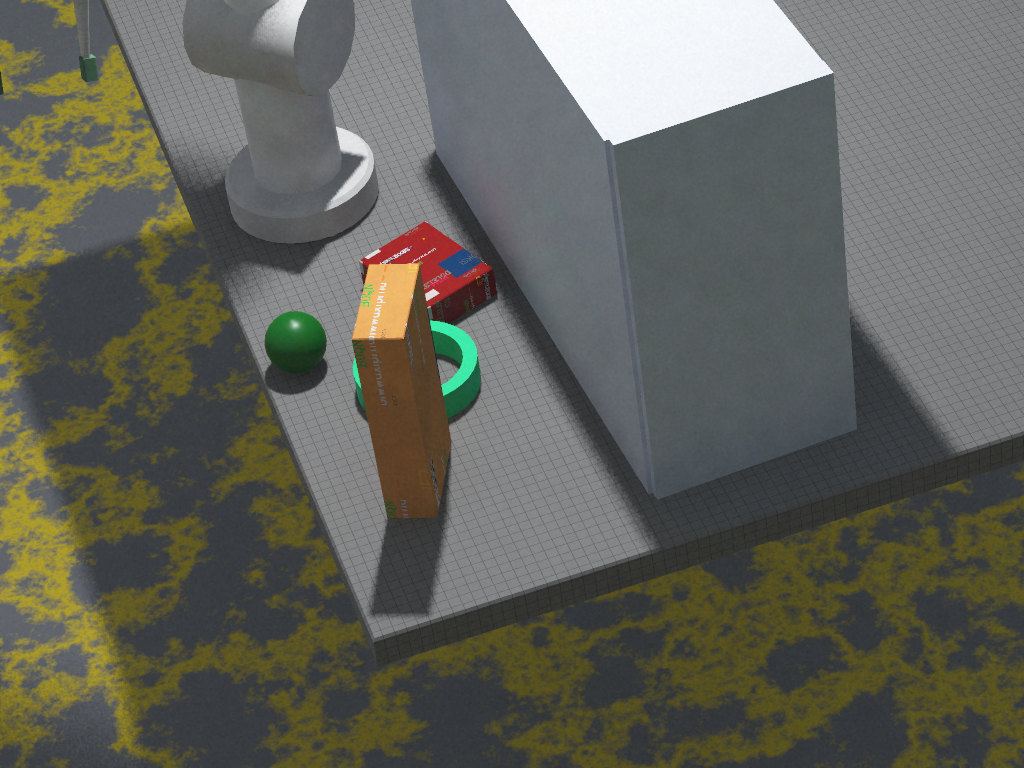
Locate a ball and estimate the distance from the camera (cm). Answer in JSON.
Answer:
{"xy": [295, 342], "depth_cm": 256.9}

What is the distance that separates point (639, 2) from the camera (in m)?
2.35

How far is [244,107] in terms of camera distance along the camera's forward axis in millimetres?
2681

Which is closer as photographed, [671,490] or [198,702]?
[671,490]

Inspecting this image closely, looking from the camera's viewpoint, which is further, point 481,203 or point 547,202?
point 481,203

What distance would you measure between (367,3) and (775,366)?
74.0 cm

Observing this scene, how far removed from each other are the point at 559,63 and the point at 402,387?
0.27m

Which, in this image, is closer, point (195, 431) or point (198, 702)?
point (198, 702)

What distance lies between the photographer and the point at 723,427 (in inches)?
95.46

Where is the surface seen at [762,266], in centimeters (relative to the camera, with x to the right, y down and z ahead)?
(18.0, -8.4, 234.1)

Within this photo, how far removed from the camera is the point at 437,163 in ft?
9.14

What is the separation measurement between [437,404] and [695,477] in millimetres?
202

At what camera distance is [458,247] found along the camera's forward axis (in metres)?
2.65

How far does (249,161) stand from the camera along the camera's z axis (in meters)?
2.76

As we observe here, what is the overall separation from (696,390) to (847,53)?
0.55 metres

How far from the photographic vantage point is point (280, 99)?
8.715 ft

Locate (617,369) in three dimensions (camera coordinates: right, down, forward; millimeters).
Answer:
(78, -11, 2414)

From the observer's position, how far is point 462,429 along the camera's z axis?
2530 millimetres
